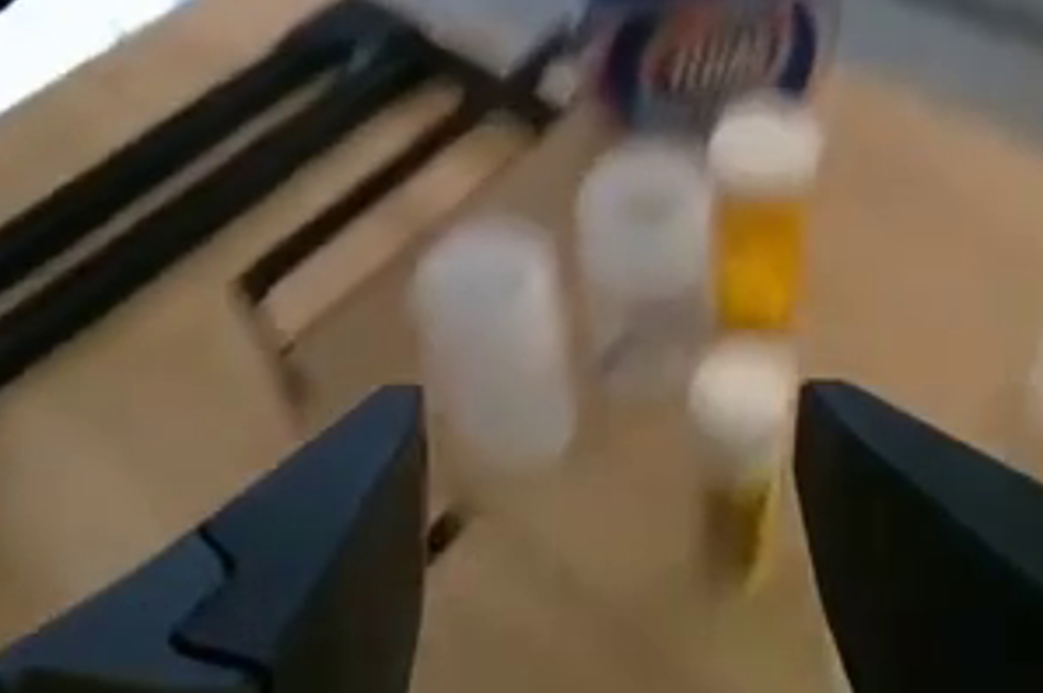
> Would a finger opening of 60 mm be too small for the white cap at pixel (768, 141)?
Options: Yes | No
No
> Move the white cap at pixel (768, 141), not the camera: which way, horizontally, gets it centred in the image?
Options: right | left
left
